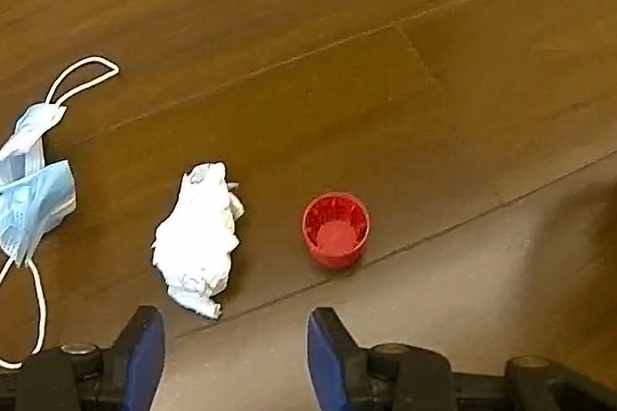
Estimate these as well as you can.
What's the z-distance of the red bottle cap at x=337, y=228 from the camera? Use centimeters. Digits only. 34
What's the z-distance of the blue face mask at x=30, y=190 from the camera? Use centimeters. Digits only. 32
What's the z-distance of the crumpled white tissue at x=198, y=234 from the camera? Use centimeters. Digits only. 33
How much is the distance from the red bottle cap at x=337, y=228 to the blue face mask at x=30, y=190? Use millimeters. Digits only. 166
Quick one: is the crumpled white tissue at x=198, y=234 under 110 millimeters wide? Yes.
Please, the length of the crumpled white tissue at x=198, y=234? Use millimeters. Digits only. 80
